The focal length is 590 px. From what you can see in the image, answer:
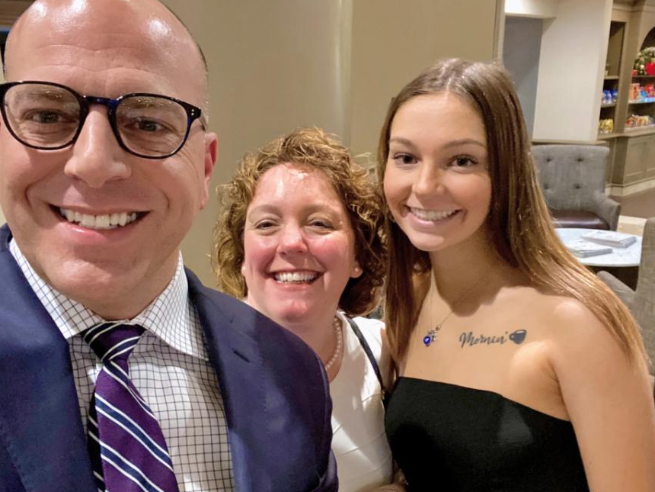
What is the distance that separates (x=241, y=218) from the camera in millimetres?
1350

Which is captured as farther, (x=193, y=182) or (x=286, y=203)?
(x=286, y=203)

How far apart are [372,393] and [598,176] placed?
4.67 m

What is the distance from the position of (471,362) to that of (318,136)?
0.59 meters

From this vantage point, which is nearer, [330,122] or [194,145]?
[194,145]

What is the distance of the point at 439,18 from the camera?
3573mm

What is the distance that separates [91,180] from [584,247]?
11.8 feet

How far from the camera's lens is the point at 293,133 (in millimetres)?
1364

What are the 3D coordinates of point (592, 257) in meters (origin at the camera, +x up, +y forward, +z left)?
(-0.07, 3.57, -1.59)

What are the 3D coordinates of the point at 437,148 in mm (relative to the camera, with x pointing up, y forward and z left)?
(187, 1146, -212)

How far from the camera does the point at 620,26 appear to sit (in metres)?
8.36

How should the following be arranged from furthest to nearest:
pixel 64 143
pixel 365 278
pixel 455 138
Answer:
1. pixel 365 278
2. pixel 455 138
3. pixel 64 143

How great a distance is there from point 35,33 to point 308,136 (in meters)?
0.74

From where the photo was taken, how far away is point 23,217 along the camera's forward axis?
64cm

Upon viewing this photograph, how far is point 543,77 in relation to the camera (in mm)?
7880

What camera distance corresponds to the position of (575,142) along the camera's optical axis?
7602mm

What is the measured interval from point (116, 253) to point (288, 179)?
62 cm

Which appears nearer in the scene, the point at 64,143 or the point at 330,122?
the point at 64,143

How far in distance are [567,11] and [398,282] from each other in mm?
7380

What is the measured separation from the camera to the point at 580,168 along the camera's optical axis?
17.5 feet

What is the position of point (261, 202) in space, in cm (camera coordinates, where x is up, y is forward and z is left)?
(9, 123, 14)

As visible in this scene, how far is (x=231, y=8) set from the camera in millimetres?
1687

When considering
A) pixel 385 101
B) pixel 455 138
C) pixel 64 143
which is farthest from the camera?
pixel 385 101
